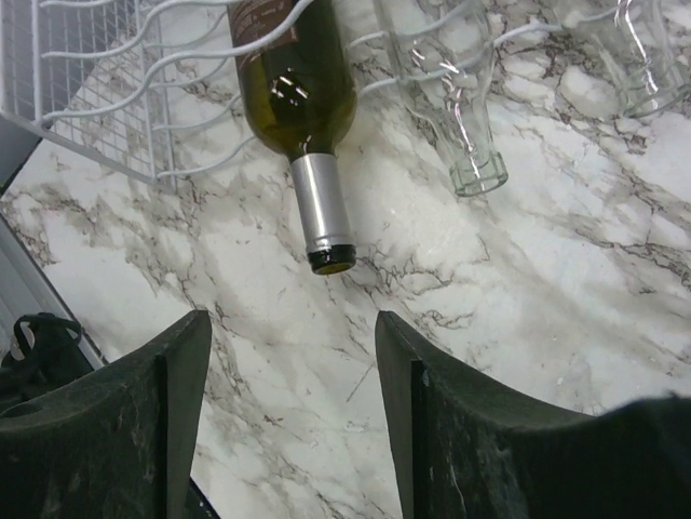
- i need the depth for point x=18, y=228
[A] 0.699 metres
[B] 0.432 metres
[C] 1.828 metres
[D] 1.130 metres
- B
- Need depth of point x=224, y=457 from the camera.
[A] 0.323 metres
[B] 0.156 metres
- A
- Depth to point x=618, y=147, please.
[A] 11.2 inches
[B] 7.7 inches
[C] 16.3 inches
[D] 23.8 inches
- A
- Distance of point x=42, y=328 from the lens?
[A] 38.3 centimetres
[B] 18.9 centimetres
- A
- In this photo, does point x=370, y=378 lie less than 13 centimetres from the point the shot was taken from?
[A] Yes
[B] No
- B
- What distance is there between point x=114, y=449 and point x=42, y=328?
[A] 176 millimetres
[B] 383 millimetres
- B
